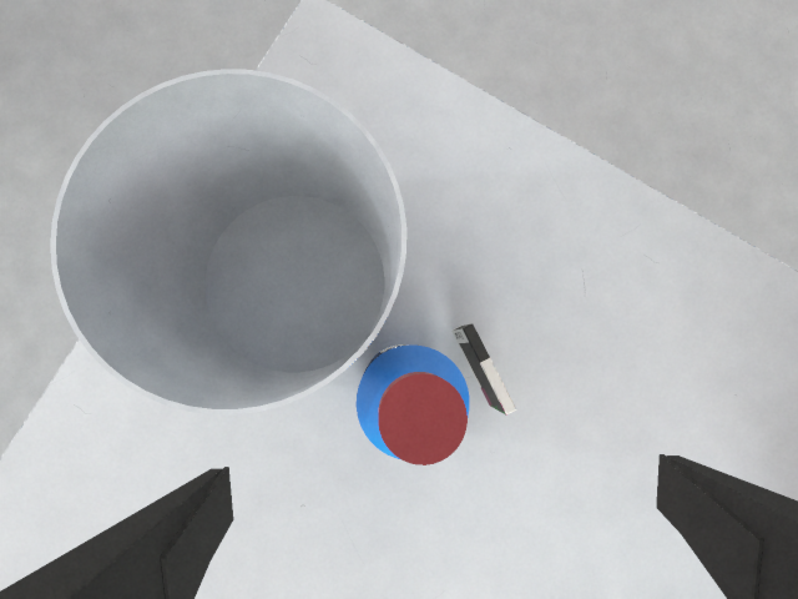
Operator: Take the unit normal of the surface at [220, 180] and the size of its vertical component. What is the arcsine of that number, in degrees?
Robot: 3
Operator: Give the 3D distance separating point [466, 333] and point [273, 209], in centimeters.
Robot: 15
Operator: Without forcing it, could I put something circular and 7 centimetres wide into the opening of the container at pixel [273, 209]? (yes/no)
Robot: Yes.
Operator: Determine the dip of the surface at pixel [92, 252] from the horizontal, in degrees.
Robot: 90
